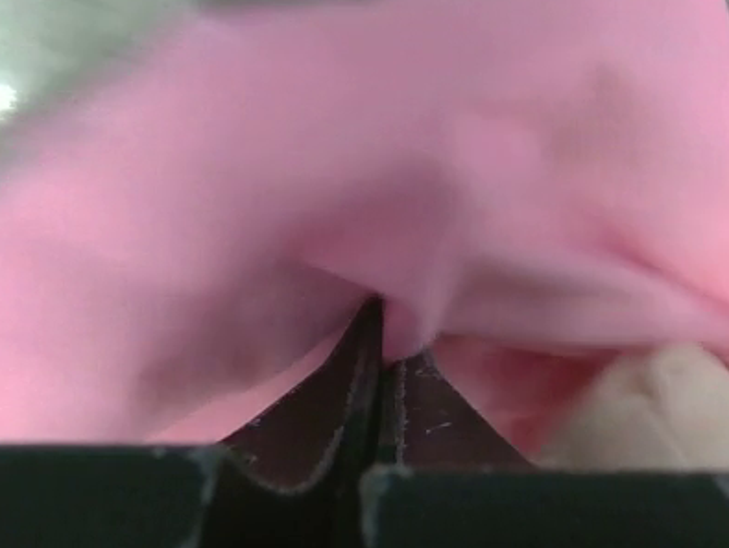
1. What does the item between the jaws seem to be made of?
It seems to be made of soft, thin fabric.
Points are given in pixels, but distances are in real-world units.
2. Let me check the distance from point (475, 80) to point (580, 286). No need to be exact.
approx. 2 inches
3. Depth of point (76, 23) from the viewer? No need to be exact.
approx. 5 inches
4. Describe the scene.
A dark gripper is pinching a piece of pink cloth, which fills most of the view and is gathered into folds at the jaw tips. A pale beige, rounded, creased object sits at the lower right, and a greyish-green surface shows at the upper left. The image is somewhat blurry.
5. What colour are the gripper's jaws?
Black or very dark
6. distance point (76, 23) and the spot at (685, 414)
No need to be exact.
approx. 5 inches
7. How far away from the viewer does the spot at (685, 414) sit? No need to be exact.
approx. 5 inches
